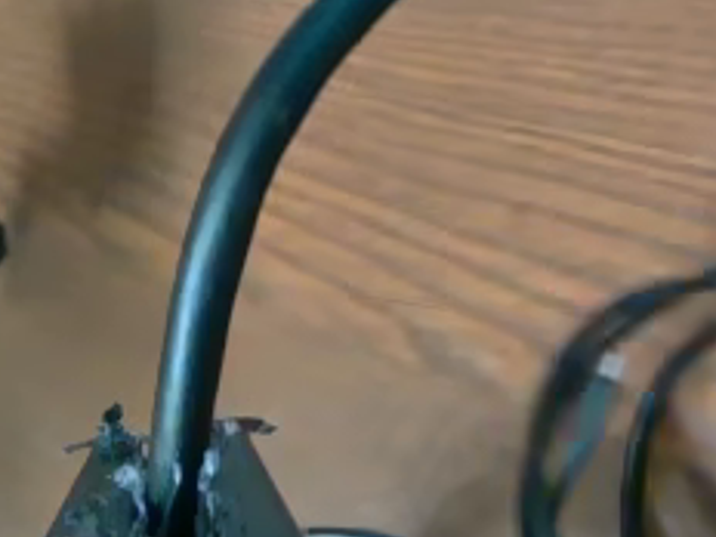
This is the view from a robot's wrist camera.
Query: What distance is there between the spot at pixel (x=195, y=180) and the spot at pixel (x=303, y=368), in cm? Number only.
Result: 10.5
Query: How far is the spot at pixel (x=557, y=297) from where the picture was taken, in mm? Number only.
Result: 347
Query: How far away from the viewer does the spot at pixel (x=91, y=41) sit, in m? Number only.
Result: 0.503
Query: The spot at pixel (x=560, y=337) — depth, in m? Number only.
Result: 0.344
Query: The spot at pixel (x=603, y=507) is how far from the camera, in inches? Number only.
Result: 12.8
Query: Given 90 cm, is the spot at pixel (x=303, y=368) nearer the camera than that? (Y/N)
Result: Y.
